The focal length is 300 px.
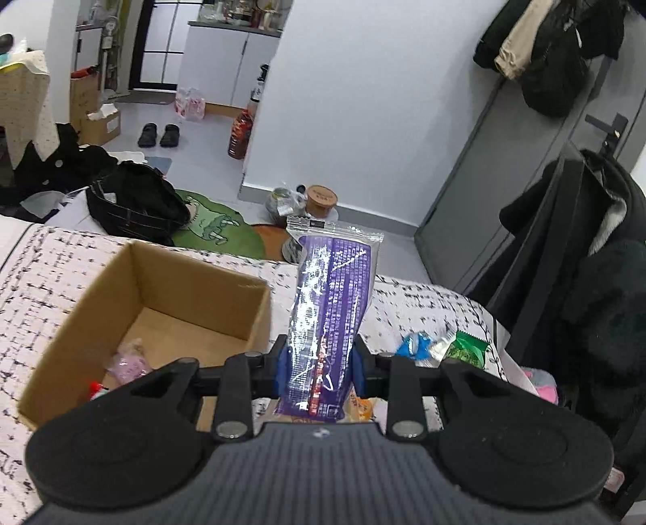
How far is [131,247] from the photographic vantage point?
267mm

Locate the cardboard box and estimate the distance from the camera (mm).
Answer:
[81, 323], 202 mm

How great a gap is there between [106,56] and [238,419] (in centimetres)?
330.9

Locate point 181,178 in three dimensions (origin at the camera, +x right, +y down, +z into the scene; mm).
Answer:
(-713, -472, 1382)

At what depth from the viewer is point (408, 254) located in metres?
1.514

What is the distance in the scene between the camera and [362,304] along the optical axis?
0.453ft

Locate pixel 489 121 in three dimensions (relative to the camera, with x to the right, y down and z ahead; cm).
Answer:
(77.2, -67.6, 109.2)

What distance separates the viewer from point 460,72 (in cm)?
100.2

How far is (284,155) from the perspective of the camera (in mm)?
1289

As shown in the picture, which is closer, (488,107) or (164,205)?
(164,205)

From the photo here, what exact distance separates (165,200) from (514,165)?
53.20 inches

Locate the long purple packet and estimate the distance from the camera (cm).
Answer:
(329,319), 13.5 cm

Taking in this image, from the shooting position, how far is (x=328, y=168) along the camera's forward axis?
4.414 ft

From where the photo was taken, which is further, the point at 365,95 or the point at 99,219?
the point at 365,95

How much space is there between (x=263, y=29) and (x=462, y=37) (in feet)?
5.256

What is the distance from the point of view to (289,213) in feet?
4.061

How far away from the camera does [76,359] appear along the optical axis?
19.7 cm

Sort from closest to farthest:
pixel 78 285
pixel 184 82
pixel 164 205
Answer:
pixel 78 285 < pixel 164 205 < pixel 184 82

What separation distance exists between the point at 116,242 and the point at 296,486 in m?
0.451
